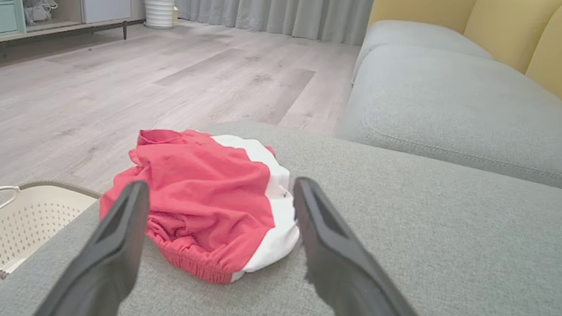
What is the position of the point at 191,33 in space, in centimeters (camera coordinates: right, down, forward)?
(-83.0, -117.5, 333.4)

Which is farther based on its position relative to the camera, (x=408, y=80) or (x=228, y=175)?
(x=408, y=80)

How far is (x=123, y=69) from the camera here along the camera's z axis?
1987mm

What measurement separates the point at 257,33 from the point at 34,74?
2.401m

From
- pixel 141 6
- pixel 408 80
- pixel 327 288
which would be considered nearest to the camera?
pixel 327 288

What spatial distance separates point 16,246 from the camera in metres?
0.662

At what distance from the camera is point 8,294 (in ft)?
0.807

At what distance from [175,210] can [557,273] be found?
32.4 centimetres

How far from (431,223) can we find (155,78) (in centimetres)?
184.0

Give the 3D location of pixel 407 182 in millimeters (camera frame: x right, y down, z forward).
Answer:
(143, 29, 450)

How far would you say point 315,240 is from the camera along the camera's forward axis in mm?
86

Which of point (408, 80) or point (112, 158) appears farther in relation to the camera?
point (112, 158)

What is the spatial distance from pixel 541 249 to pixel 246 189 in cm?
27.3

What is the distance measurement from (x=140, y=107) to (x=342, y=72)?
1558mm

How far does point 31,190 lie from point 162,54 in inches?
75.60

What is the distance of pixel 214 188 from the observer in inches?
12.53

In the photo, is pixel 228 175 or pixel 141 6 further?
pixel 141 6

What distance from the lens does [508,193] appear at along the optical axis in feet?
1.533

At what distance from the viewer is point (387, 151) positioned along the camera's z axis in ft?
1.827

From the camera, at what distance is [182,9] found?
401.7 cm

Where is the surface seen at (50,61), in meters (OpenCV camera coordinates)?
(-1.347, -0.573, 1.949)

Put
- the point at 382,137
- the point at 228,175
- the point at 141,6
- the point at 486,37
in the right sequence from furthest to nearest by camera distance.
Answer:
1. the point at 141,6
2. the point at 486,37
3. the point at 382,137
4. the point at 228,175

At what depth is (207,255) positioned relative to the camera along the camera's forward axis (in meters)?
0.266
